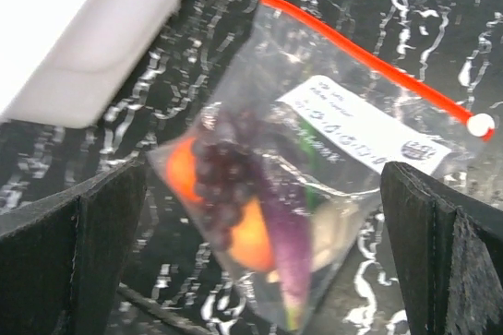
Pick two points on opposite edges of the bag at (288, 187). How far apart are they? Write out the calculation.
Actual span: about 23.4 cm
Edge pixels: (228, 272), (380, 60)
Span in the image = sqrt((380 - 228)^2 + (272 - 60)^2) = 261 px
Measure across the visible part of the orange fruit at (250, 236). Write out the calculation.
Actual span: about 3.3 cm
Edge pixels: (231, 242), (266, 233)
Span in the image = sqrt((266 - 231)^2 + (242 - 233)^2) = 36 px
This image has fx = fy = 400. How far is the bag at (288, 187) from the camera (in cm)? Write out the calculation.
Distance from the camera = focal length * actual span / span in the image = 400 * 23.4 / 261 = 35.9 cm
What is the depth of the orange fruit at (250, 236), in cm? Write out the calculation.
Distance from the camera = focal length * actual span / span in the image = 400 * 3.3 / 36 = 36.7 cm
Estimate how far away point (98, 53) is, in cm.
44.9
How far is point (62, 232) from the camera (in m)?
0.091
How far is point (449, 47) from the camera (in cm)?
40.9
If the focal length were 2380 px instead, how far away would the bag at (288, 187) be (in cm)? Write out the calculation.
Distance from the camera = focal length * actual span / span in the image = 2380 * 23.4 / 261 = 213.4 cm
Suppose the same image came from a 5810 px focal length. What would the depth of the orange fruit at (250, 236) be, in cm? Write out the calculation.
Distance from the camera = focal length * actual span / span in the image = 5810 * 3.3 / 36 = 532.6 cm
